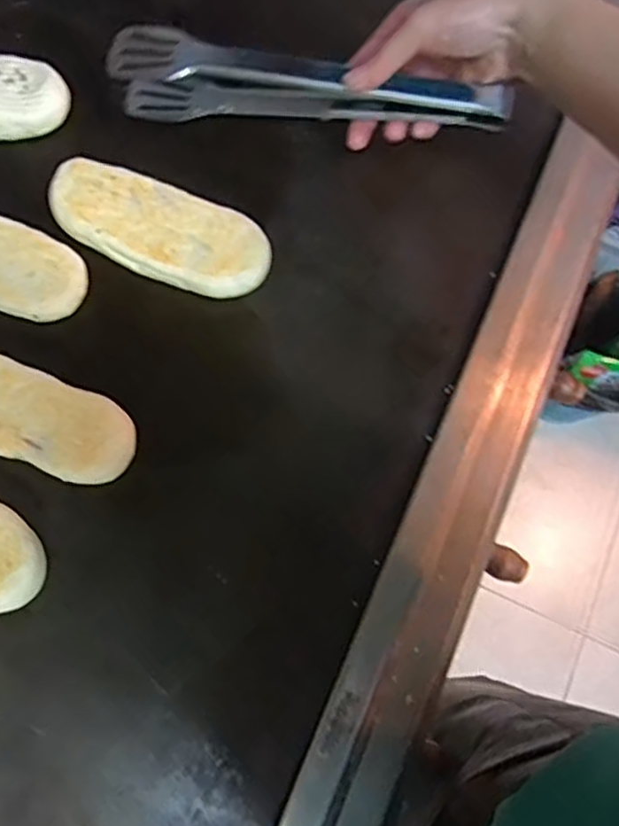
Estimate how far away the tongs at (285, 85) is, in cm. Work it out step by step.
Edges: (105, 58), (502, 127)
Actual span ≈ 28.8 cm
Span in the image = √((502 − 105)² + (127 − 58)²) = 403 px
Focal length ≈ 700 px
Depth = focal length × actual span / span in the image = 700 × 28.8 / 403 = 50.0 cm
